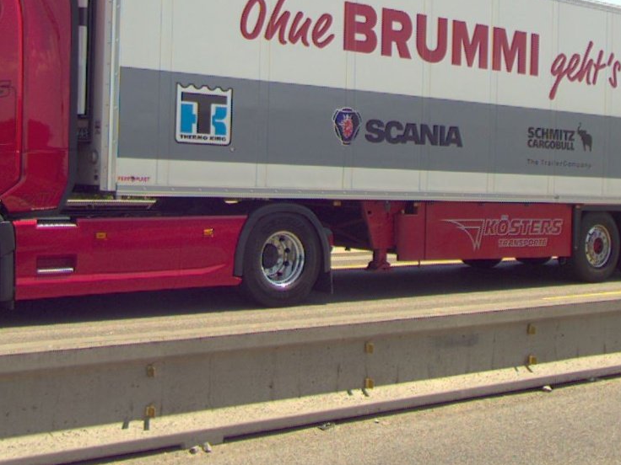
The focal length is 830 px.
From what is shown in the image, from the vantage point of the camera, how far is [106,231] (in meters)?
8.03

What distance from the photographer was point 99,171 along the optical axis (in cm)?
830

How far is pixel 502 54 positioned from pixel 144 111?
5.46 metres

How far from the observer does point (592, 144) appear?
12.5m

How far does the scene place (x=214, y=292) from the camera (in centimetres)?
950

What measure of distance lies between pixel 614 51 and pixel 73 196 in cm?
853

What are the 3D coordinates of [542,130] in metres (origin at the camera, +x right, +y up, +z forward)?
(3.14, 1.37, 11.77)

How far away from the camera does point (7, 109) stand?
24.2 feet

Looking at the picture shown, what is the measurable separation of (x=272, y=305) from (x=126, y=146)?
89.3 inches

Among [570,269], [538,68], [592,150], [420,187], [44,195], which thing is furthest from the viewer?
[570,269]

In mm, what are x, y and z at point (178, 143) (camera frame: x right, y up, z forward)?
(-1374, 883, 8460)

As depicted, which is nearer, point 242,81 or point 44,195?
point 44,195

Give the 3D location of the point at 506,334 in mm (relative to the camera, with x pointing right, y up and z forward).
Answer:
(1354, -683, 6093)

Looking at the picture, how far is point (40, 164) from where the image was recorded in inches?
300

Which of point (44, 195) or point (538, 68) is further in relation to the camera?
point (538, 68)

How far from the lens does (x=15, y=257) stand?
767cm

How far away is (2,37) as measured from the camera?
729 cm

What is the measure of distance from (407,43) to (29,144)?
497 cm

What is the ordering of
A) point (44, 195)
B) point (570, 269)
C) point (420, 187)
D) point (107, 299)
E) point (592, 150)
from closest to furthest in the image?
point (44, 195) < point (107, 299) < point (420, 187) < point (592, 150) < point (570, 269)

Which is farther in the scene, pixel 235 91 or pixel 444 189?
pixel 444 189

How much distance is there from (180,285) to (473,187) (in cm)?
400

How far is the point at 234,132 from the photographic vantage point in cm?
878

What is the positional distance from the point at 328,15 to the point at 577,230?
5246mm
